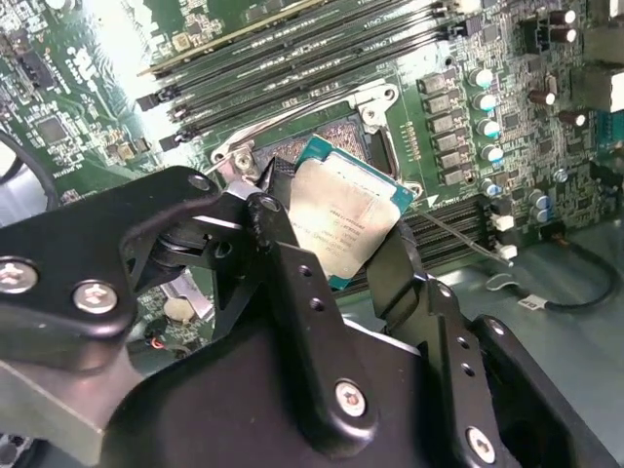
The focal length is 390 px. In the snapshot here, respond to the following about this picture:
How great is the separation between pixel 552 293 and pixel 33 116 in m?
0.287

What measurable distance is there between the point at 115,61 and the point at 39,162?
0.068 meters

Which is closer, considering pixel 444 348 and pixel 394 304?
pixel 444 348

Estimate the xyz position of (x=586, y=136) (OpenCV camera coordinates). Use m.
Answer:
(0.152, -0.052, 0.210)

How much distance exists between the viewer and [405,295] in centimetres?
13.1

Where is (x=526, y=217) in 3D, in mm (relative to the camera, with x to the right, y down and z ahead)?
(132, -8, 233)

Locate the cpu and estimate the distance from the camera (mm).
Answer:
[345,219], 148 mm

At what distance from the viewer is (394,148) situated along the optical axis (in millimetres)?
209

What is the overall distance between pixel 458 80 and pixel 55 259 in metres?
0.193

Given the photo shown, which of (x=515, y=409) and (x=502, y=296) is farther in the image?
(x=502, y=296)

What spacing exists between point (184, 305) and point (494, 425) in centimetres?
20.6

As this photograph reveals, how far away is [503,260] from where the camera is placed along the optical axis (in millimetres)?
238

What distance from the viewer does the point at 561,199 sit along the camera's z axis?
0.228 m

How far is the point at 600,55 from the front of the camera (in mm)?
180

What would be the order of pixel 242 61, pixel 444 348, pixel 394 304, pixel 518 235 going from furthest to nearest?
pixel 518 235 > pixel 242 61 > pixel 394 304 > pixel 444 348

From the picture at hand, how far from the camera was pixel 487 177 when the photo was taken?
220mm

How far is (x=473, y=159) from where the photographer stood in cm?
21.4

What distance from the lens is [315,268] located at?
0.305ft
